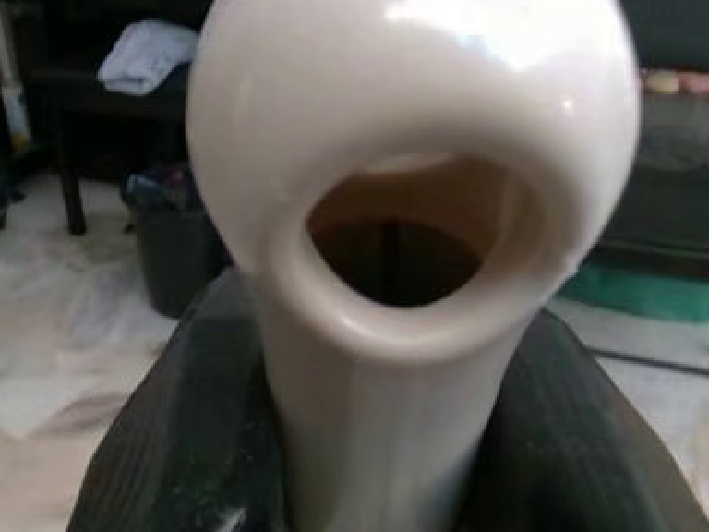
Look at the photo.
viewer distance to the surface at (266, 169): 70 millimetres.
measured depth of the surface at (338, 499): 70 millimetres.
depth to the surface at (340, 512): 72 millimetres.
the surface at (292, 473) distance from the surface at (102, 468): 18 millimetres.
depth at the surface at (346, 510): 71 millimetres.
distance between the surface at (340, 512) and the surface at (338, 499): 2 millimetres.
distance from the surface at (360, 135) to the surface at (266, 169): 10 millimetres.
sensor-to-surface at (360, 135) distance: 67 millimetres.
